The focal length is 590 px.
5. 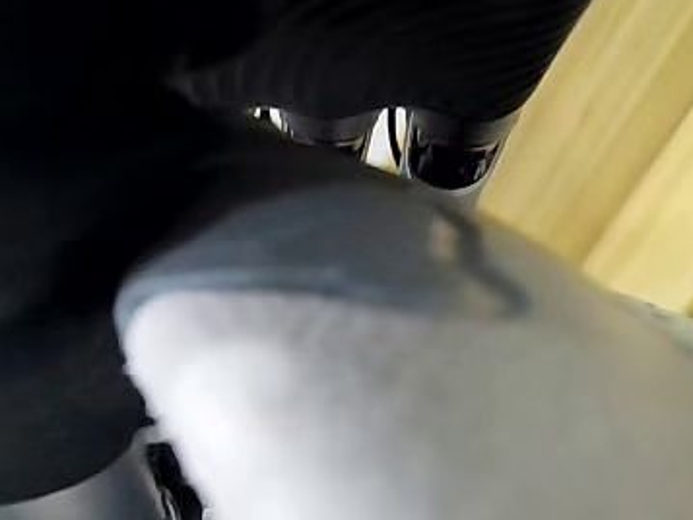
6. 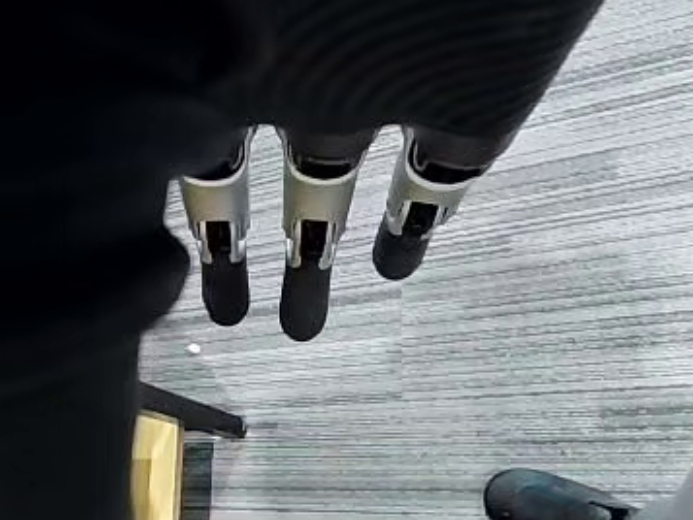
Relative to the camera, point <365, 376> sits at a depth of 25.1 in.
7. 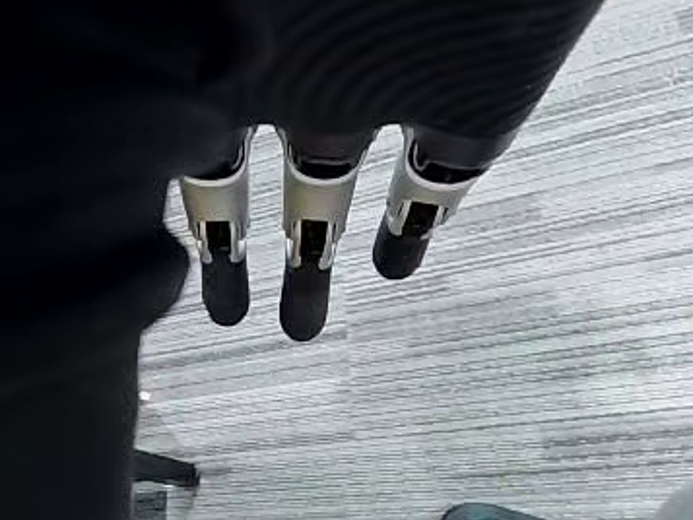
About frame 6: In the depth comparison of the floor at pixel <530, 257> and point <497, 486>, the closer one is point <497, 486>.
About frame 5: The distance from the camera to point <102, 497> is 2.2 in.
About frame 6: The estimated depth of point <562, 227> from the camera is 25.2 in.
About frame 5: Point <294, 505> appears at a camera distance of 1.6 in.
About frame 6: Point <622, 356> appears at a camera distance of 22.8 in.
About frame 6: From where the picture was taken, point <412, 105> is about 3.1 in away.
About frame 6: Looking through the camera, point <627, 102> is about 26.5 in away.
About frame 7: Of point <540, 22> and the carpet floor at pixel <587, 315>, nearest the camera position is point <540, 22>.
